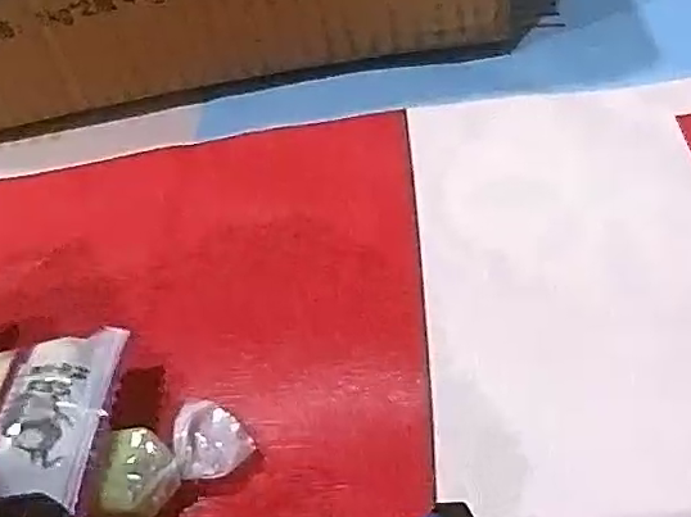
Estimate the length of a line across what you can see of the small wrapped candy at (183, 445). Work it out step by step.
Actual size ≈ 3.1 cm
Edge pixels: (93, 497), (235, 417)
Size in pixels = sqrt((235 - 93)^2 + (497 - 417)^2) = 163 px
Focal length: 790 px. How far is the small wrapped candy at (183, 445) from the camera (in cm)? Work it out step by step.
Depth = focal length * actual size / size in pixels = 790 * 3.1 / 163 = 15.0 cm
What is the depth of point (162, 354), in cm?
17.2
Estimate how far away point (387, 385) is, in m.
0.152
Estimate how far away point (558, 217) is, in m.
0.167
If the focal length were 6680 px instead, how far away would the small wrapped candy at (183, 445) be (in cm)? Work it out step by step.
Depth = focal length * actual size / size in pixels = 6680 * 3.1 / 163 = 127.0 cm
